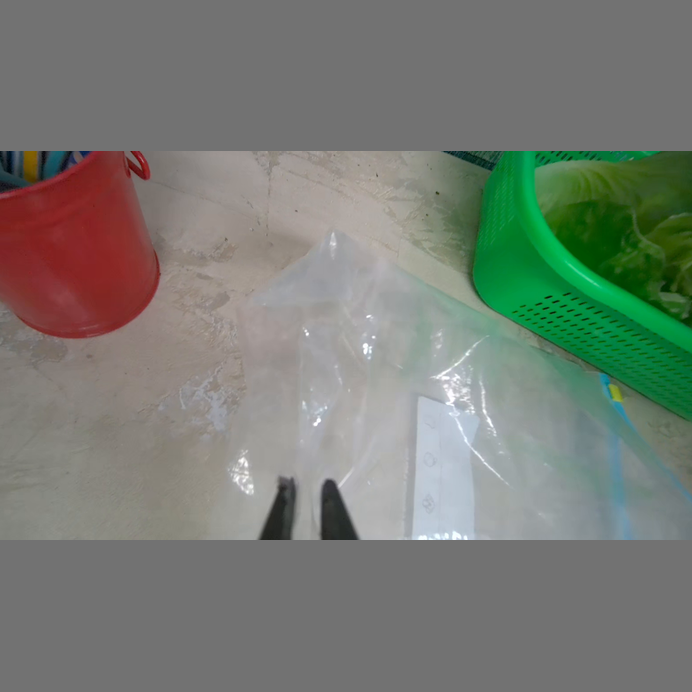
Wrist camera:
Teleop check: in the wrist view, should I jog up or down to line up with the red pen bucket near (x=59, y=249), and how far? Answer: The vertical component of the red pen bucket near (x=59, y=249)'s offset from the gripper axis, in the wrist image, is 5.8 cm up.
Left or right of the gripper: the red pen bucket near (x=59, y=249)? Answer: For alignment with the red pen bucket near (x=59, y=249), the direction of travel is left.
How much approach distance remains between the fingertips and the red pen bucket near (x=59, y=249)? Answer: The approach-axis offset between the TCP and the red pen bucket near (x=59, y=249) is 6.3 cm.
